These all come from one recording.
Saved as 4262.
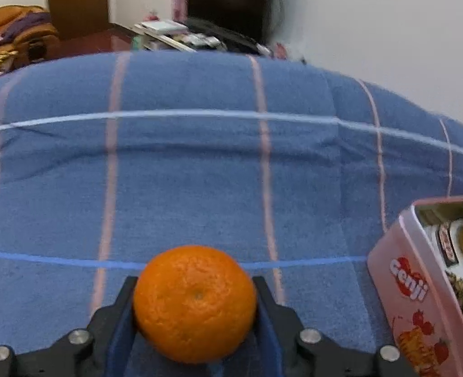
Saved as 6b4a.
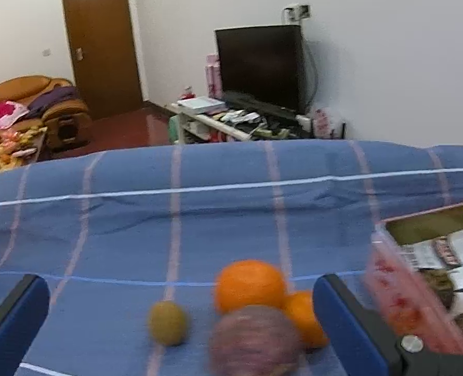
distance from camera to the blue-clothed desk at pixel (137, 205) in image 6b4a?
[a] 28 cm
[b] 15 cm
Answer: [a]
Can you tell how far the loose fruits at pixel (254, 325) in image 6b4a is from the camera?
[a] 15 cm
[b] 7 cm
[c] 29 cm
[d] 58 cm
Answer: [a]
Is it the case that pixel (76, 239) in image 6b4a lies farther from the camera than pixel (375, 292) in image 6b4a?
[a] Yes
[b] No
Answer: [a]
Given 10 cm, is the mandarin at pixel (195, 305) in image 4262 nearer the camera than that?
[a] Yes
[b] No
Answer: [a]
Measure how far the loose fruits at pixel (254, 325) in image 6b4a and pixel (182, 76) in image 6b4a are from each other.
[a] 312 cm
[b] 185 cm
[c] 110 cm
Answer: [a]
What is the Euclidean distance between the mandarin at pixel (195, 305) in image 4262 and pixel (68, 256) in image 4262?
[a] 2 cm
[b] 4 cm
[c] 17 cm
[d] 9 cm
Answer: [d]
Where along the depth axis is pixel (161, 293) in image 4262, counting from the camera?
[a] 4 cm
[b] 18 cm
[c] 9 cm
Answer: [c]
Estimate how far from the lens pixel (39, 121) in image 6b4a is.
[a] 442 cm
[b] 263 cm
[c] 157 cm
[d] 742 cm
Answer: [b]
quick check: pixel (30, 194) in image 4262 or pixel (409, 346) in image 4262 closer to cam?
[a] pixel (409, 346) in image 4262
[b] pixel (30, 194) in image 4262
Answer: [a]
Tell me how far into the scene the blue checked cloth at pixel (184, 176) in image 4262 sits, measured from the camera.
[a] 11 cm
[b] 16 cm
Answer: [b]
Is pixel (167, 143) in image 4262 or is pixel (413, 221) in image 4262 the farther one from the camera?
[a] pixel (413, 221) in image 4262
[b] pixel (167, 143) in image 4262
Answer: [b]
